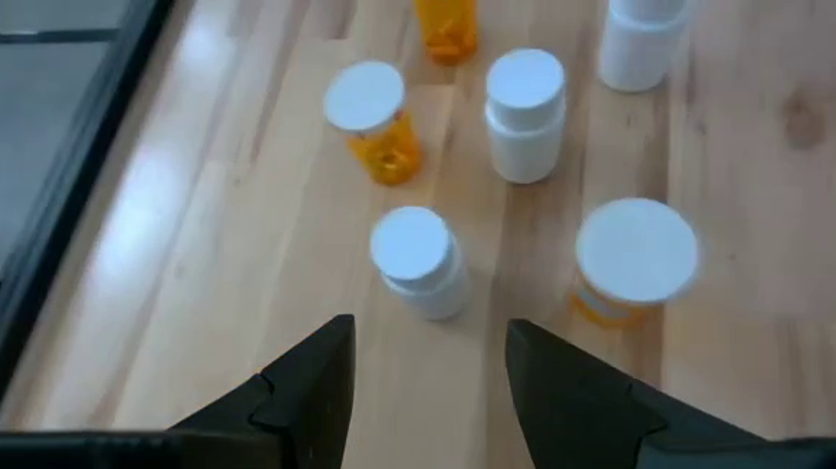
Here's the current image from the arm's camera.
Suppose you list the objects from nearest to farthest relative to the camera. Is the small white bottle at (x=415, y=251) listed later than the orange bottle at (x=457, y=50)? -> no
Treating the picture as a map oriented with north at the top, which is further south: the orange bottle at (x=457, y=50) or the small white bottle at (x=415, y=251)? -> the small white bottle
